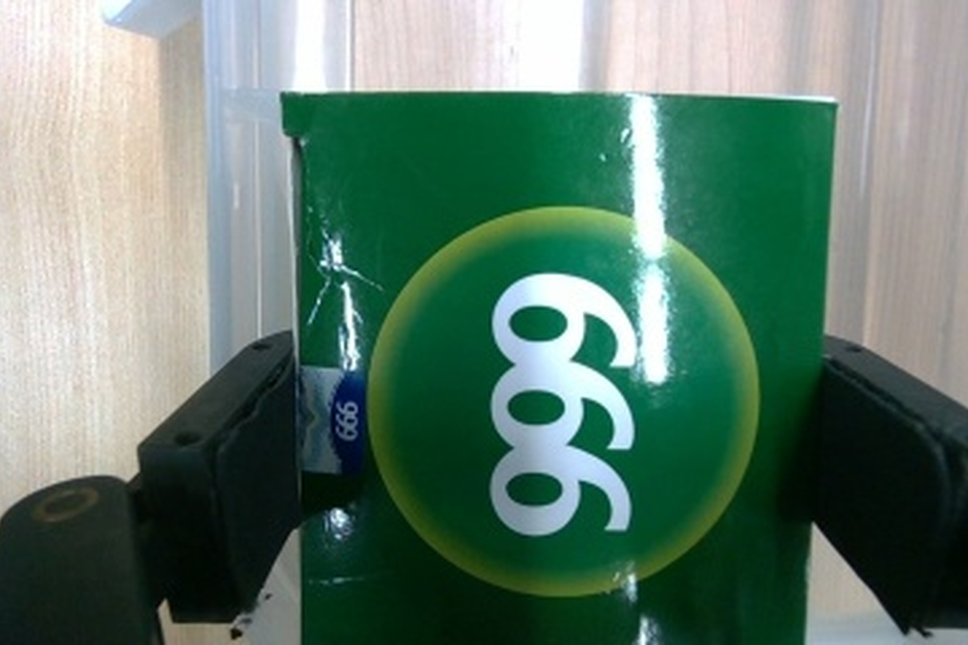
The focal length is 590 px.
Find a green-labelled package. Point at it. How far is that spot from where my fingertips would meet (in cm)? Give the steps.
Where the fingertips would meet: at (539, 356), depth ≈ 11.2 cm
Green-labelled package: at (563, 243), depth ≈ 7.6 cm
Forward = object depth − fingertip depth = 7.6 − 11.2 = -3.6 cm
Right of the fingertips ≈ 0.0 cm
Down from the fingertips ≈ -1.7 cm
Distance = √(forward² + right² + down²) = √((-3.6)² + 0.0² + (-1.7)²) = 4.0 cm
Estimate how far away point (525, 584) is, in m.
0.081
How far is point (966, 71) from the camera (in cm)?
20.3
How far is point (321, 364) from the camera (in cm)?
8.0
